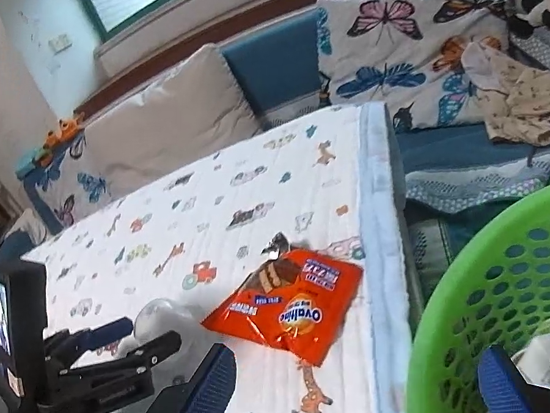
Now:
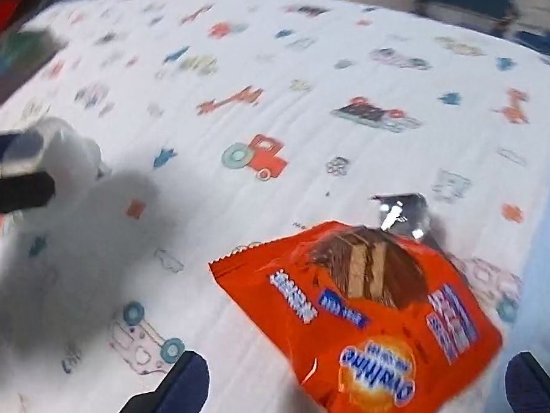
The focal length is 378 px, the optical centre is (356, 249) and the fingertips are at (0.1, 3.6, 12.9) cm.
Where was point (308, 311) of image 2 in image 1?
[253, 309]
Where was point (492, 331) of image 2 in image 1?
[353, 266]
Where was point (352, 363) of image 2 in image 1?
[284, 318]
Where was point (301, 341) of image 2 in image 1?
[258, 325]
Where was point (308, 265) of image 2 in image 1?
[242, 292]
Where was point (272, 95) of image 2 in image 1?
[190, 241]
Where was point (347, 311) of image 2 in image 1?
[269, 299]
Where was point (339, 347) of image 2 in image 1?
[276, 316]
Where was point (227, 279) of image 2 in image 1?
[212, 324]
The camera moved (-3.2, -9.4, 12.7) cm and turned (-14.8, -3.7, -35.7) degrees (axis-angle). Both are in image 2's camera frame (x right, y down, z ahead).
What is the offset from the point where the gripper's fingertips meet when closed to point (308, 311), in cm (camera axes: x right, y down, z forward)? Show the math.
Match in image 1: (253, 309)
Lens distortion: small
Corrected for the turn = (253, 309) rotated by (14.8, 3.7, 35.7) degrees = (290, 153)
Disparity in y = 153 - 311 = -158 px
Pixels from centre = 153 - 249 = -96 px
Depth = (focal length * move down - pixels from centre * move ahead) / disparity = (378 * (-9.4) - (-96) * 12.7) / (-158) = (-3553.2 - (-1219.2)) / (-158) = -2334 / (-158) = 14.8 cm
Right of the camera = (x - centre x) * depth / focal length = (308 - 356) * 14.8 / 378 = -1.9 cm
Down from the camera = (y - centre y) * depth / focal length = (311 - 249) * 14.8 / 378 = 2.4 cm
Offset = (right, down, depth) - fingertips = (-1.9, 2.4, 14.8) - (0.1, 3.6, 12.9) = (-2.0, -1.2, 1.9) cm
Between the fingers? no
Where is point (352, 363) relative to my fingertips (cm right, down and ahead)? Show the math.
Match in image 1: (284, 318)
Lens distortion: small
Corrected for the turn = (284, 318) rotated by (14.8, 3.7, 35.7) degrees = (311, 178)
Disparity in y = 178 - 363 = -185 px
Pixels from centre = 178 - 249 = -71 px
Depth = (focal length * move down - pixels from centre * move ahead) / disparity = (378 * (-9.4) - (-71) * 12.7) / (-185) = (-3553.2 - (-901.7)) / (-185) = -2651.5 / (-185) = 14.3 cm
Right of the camera = (x - centre x) * depth / focal length = (352 - 356) * 14.3 / 378 = -0.2 cm
Down from the camera = (y - centre y) * depth / focal length = (363 - 249) * 14.3 / 378 = 4.3 cm
Offset = (right, down, depth) - fingertips = (-0.2, 4.3, 14.3) - (0.1, 3.6, 12.9) = (-0.3, 0.7, 1.4) cm
Between the fingers? maybe
